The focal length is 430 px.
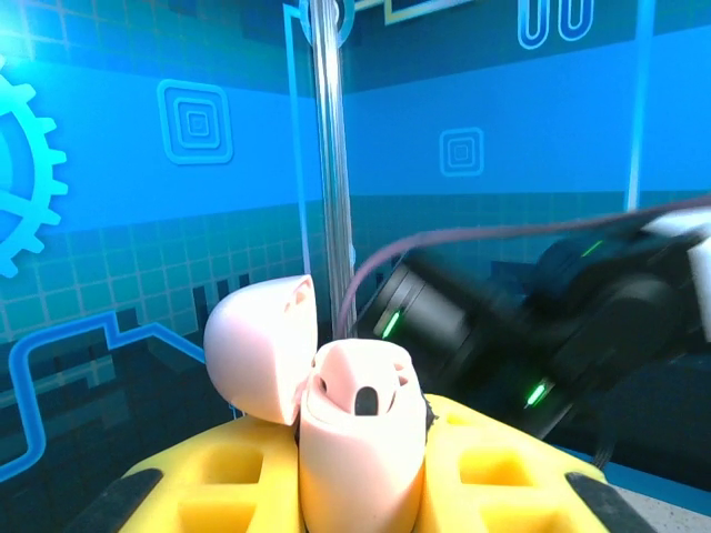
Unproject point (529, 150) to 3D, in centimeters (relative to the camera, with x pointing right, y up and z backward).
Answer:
(26.0, 17.2, -64.2)

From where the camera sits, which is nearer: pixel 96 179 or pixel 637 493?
pixel 96 179

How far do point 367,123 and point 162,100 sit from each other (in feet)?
1.171

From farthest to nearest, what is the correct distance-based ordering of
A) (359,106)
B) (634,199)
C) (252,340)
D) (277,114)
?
(359,106) → (277,114) → (634,199) → (252,340)

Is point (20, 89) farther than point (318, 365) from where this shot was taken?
Yes

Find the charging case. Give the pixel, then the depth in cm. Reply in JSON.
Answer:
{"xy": [360, 440], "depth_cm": 6.2}

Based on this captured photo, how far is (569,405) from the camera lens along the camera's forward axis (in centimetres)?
21.7

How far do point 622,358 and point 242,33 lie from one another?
2.309ft

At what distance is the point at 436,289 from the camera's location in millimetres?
229

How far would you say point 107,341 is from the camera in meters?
0.552

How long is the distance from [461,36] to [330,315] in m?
0.561

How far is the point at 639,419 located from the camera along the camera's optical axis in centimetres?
62.3

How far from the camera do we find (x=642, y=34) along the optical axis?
537mm

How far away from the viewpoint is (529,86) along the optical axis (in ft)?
2.049

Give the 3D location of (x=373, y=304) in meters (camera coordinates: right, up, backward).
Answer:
(0.010, -0.021, -0.230)

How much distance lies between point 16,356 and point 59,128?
0.866 feet

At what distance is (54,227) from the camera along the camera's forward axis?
1.638 ft

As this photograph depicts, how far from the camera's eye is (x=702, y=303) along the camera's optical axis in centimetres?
19.2
